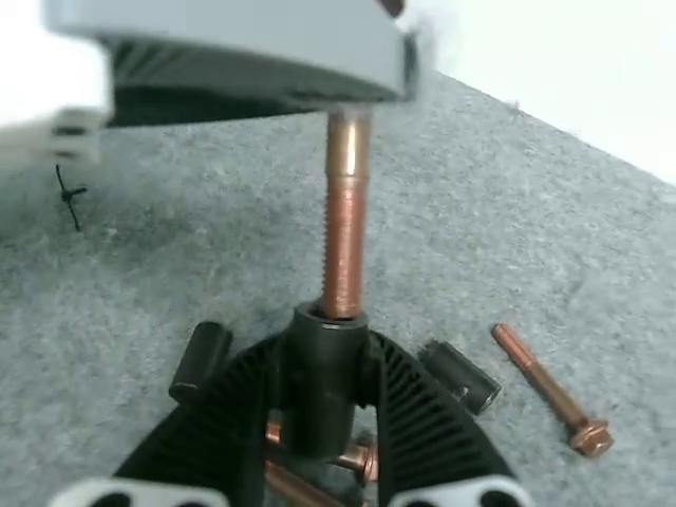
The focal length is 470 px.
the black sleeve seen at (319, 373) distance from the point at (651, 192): 38.0 centimetres.
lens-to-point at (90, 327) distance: 22.3 centimetres.
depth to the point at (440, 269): 28.6 centimetres.
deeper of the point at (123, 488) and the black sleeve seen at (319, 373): The black sleeve seen at (319, 373).
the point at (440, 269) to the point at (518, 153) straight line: 17.2 centimetres.
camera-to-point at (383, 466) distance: 8.4 centimetres.
